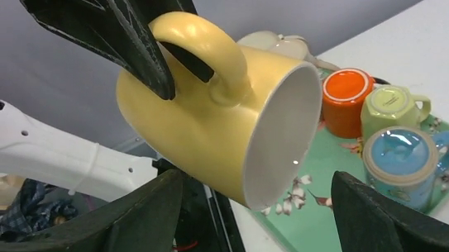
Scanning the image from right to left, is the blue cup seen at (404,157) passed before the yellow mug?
yes

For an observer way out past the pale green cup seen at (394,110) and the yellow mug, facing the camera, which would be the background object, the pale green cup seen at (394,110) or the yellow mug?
the yellow mug

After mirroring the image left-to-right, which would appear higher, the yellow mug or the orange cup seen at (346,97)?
the orange cup

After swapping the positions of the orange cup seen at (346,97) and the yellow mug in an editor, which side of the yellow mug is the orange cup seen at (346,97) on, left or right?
left

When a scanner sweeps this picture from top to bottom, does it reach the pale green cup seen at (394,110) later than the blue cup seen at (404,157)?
no

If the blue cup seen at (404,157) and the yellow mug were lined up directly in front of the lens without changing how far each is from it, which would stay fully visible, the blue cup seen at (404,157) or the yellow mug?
the yellow mug

